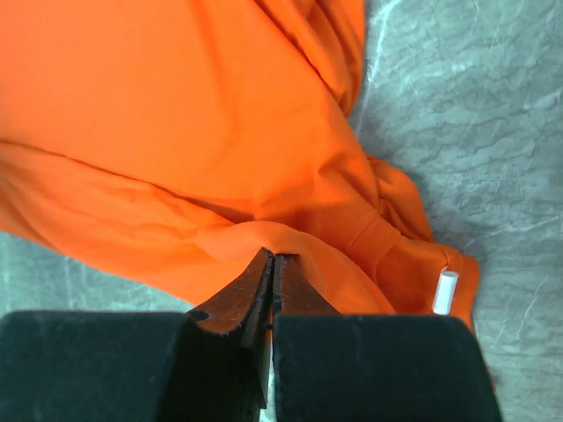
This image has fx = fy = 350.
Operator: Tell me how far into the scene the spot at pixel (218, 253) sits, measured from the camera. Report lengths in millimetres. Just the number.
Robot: 282
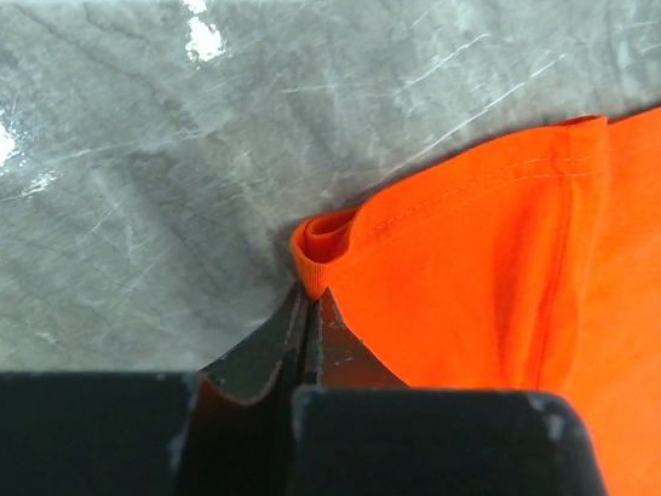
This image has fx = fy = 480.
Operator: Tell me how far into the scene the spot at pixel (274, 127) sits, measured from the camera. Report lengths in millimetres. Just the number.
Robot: 138
